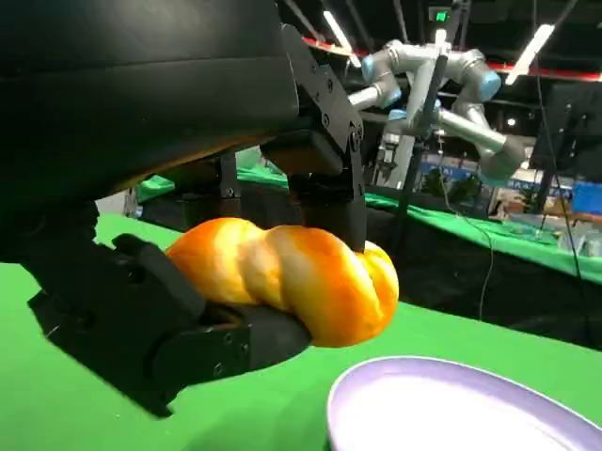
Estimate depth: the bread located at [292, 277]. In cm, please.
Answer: 12.3 cm.
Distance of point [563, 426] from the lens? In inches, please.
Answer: 10.3 in.
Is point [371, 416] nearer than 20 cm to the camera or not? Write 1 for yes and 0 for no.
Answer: 0
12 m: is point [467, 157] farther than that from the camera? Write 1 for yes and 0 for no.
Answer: 0
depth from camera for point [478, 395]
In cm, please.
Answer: 29.5 cm.
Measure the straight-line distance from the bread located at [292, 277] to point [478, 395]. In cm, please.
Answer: 25.4 cm.
